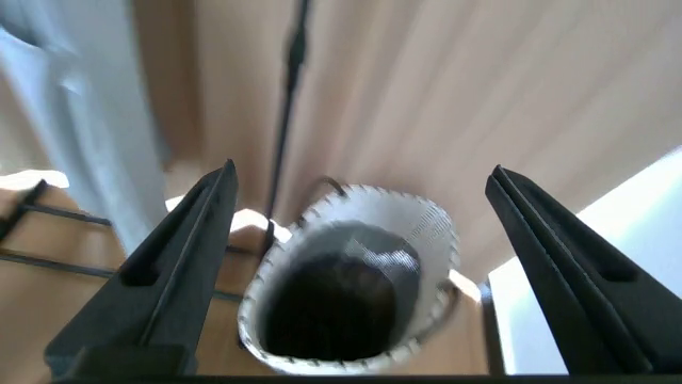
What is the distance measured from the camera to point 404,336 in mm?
831

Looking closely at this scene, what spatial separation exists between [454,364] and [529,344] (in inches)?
9.10

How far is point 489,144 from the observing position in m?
0.767

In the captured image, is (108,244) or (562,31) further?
(108,244)

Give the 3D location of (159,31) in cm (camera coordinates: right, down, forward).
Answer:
(-34.7, -31.1, 65.2)

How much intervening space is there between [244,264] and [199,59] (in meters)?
0.650

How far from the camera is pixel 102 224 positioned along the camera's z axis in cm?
103.9

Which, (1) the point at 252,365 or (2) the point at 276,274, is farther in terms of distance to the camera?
(1) the point at 252,365

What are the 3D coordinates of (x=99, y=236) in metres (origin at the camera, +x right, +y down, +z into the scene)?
(-0.720, 0.127, 1.020)

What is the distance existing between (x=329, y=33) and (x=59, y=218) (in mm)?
992

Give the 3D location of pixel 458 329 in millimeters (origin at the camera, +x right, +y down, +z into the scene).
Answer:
(402, 459, 1166)

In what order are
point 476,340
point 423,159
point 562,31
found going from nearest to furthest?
point 562,31 → point 423,159 → point 476,340

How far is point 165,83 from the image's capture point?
29.64 inches

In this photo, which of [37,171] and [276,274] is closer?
[276,274]

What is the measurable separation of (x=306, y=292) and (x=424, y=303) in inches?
14.53

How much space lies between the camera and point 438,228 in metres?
0.887

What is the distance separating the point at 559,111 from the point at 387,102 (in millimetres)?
345

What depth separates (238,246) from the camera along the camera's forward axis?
1130 mm

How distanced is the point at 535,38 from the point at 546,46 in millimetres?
26

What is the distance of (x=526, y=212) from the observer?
0.495ft

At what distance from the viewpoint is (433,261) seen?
895mm

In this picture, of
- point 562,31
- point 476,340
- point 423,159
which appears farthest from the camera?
point 476,340

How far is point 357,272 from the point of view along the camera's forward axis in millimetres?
1089
